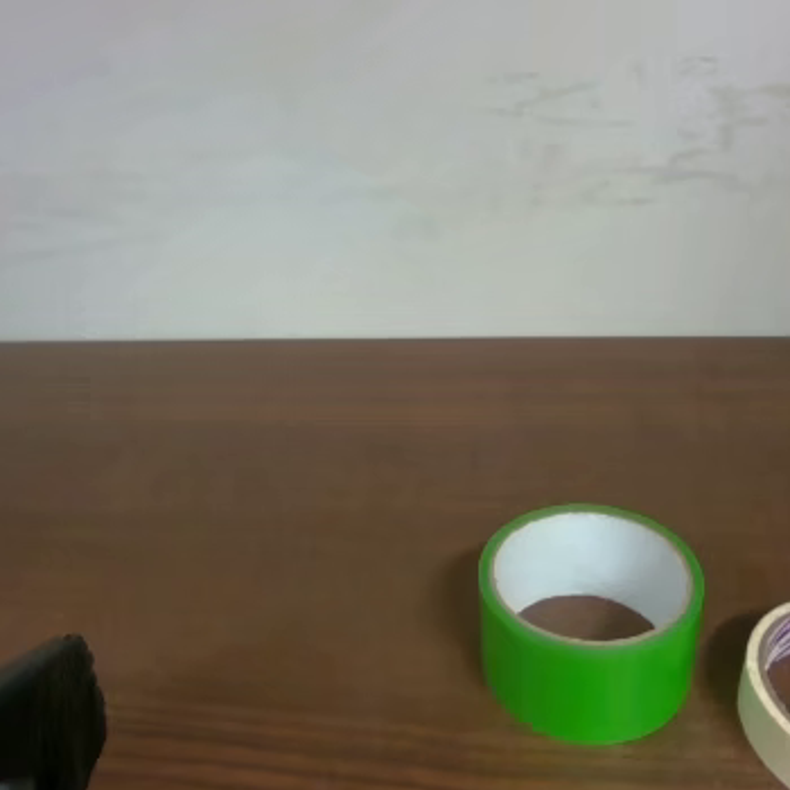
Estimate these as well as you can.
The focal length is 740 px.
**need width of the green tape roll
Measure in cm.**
8.2 centimeters

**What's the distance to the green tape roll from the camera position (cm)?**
27.0 centimeters

